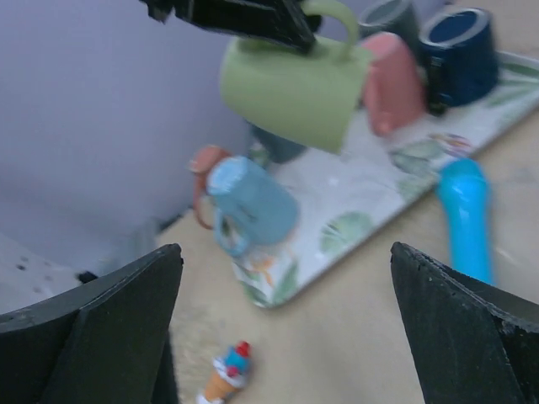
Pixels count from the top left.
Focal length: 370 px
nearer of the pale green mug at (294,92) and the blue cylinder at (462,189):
the pale green mug
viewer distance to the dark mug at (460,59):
41.7 centimetres
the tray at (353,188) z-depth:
47.7 centimetres
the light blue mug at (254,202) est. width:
9.6 centimetres
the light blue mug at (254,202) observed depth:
44.7 centimetres
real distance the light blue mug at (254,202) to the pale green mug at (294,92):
20.9 centimetres
